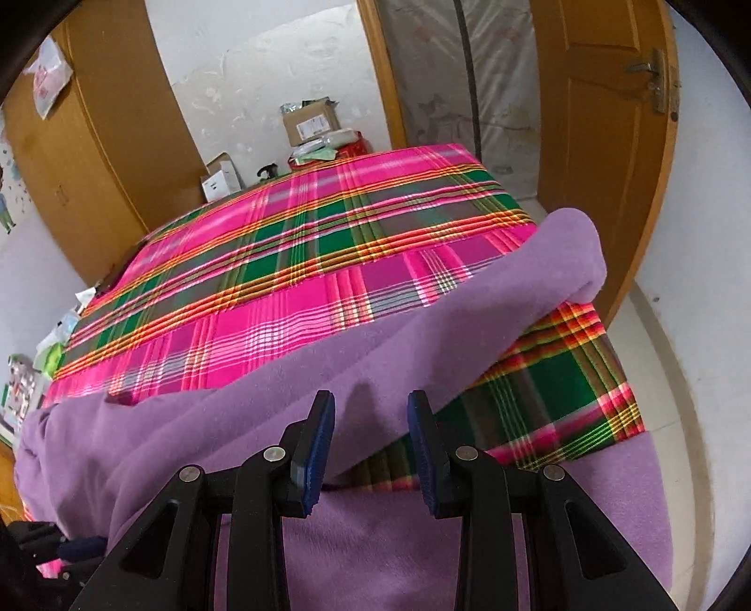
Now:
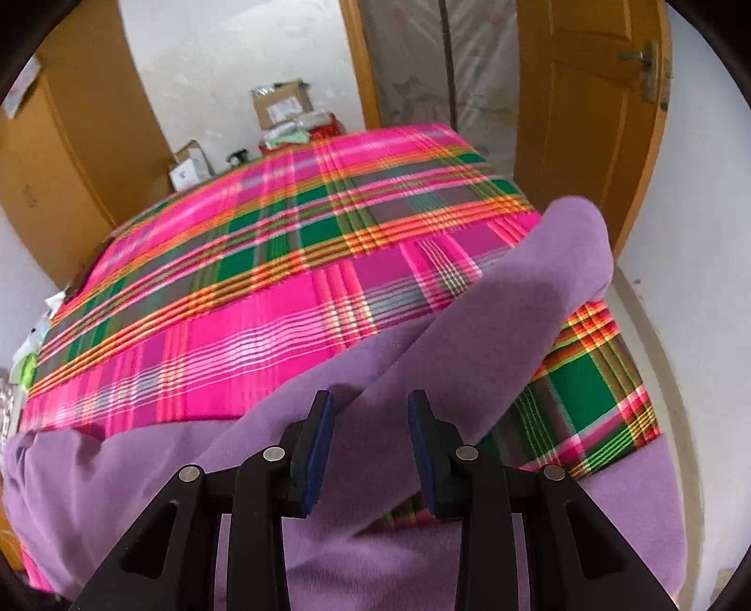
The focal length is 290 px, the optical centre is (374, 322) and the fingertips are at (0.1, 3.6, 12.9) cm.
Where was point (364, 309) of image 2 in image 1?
[366, 307]
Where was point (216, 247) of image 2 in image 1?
[243, 253]
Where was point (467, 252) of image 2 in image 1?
[462, 260]
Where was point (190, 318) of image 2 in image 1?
[217, 312]
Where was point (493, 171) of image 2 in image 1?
[498, 188]
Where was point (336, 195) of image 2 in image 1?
[352, 210]
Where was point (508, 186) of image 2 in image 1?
[510, 202]
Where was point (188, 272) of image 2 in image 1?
[217, 273]
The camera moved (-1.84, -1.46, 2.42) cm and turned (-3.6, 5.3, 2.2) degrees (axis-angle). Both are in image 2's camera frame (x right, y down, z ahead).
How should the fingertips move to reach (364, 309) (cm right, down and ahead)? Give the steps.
Match in image 1: (366, 307)
Lens distortion: small
Without the rotation = (366, 307) rotated by (3.6, -5.3, -2.2) degrees = (338, 289)
Parallax in x = 338 − 364 = -26 px
Pixels from centre = 338 − 374 = -36 px
Depth = (focal length × move right − pixels from centre × move ahead) / parallax = (290 × (-1.84) − (-36) × 2.42) / (-26) = (-533.6 − (-87.12)) / (-26) = -446.48 / (-26) = 17.2 cm
Right of the camera = (x − centre x) × depth / focal length = (364 − 374) × 17.2 / 290 = -0.6 cm
Down from the camera = (y − centre y) × depth / focal length = (309 − 322) × 17.2 / 290 = -0.8 cm
Offset = (right, down, depth) − fingertips = (-0.6, -0.8, 17.2) − (0.1, 3.6, 12.9) = (-0.7, -4.4, 4.3) cm
Would closing now pinch that exact spot? no
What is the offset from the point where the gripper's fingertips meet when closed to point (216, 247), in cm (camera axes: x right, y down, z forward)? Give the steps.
Match in image 1: (243, 253)
Lens distortion: too large to triangulate
Depth ≈ 25.4 cm
Right of the camera ≈ -15.9 cm
Down from the camera ≈ -7.5 cm
Offset = (right, down, depth) − fingertips = (-15.9, -7.5, 25.4) − (0.1, 3.6, 12.9) = (-16.0, -11.1, 12.5) cm
Would closing now pinch that exact spot? no
